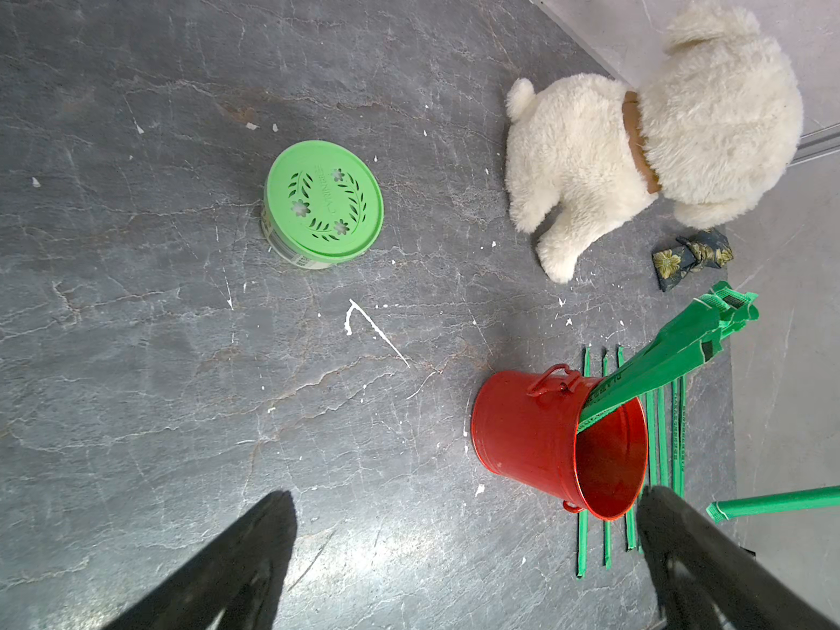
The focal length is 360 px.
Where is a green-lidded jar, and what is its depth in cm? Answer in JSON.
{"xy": [323, 205], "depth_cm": 21.3}
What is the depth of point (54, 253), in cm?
18.2
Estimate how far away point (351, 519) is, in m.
0.257
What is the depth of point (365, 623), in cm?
25.7
